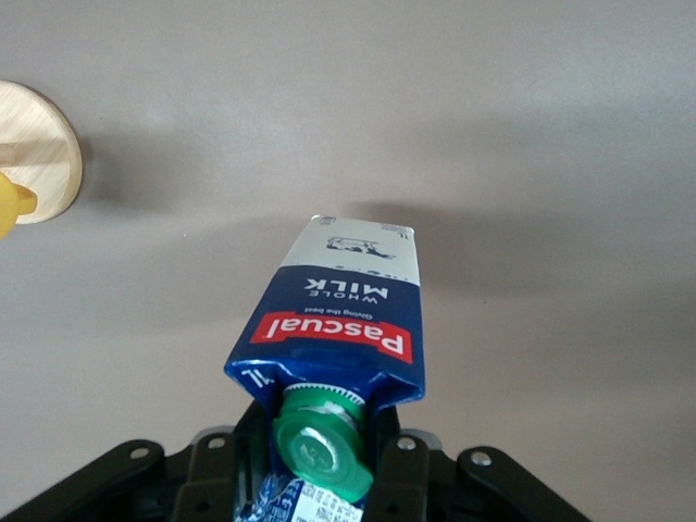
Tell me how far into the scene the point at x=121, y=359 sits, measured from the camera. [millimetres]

461

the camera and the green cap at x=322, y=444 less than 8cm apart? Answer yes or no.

No

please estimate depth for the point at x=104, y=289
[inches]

17.2

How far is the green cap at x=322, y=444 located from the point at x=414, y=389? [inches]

1.3

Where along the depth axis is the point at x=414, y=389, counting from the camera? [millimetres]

136

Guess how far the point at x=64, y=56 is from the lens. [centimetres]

37.3

